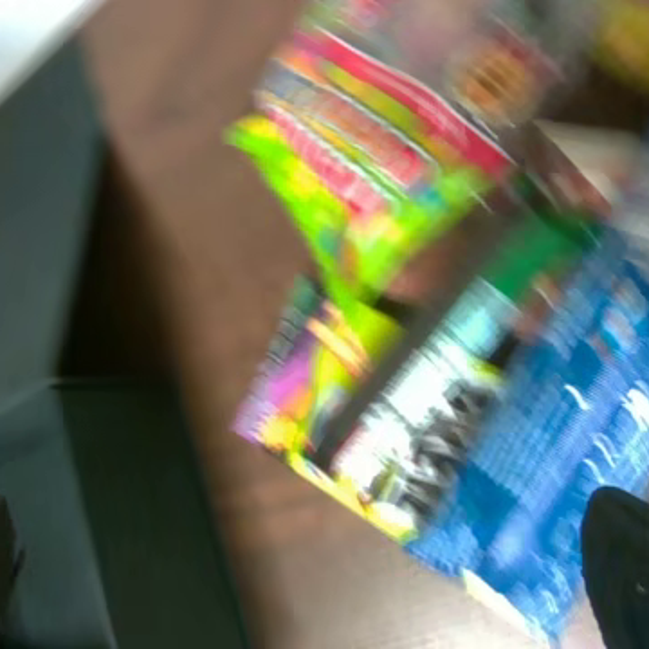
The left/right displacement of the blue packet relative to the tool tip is 8.9 cm to the right.
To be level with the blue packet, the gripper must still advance 7.2 cm.
